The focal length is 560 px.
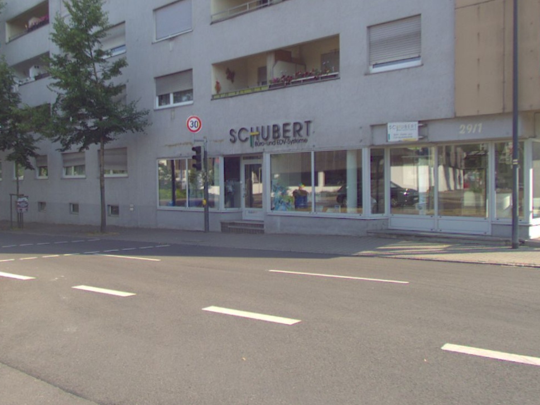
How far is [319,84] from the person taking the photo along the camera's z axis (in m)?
17.5

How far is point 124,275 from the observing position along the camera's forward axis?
1042cm

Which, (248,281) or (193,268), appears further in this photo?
(193,268)

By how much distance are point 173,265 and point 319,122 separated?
752cm

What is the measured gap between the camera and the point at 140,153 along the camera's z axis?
2350 centimetres

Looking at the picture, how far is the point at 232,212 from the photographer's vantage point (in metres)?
20.6

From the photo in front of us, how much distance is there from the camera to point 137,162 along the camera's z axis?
934 inches

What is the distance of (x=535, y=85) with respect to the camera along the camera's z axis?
1365 cm

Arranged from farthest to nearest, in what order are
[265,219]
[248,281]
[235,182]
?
[235,182] > [265,219] > [248,281]

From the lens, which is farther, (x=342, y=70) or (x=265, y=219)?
(x=265, y=219)

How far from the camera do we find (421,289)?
8929 millimetres

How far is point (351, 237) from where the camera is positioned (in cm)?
1703

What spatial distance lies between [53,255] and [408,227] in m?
9.96

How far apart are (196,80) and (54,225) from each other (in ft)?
42.9

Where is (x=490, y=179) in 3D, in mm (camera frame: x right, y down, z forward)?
(5467, -575, 15143)

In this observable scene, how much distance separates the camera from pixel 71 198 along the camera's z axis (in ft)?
90.3

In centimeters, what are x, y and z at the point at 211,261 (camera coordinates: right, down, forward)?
(-144, 138, 1339)

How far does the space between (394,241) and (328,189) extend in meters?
6.27

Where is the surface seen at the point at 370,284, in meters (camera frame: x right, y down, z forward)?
(1.60, 1.31, 9.52)

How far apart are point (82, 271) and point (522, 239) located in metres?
10.0

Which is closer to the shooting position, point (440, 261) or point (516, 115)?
point (440, 261)

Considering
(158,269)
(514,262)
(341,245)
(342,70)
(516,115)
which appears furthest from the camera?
(342,70)

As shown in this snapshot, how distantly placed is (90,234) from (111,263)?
1062 centimetres
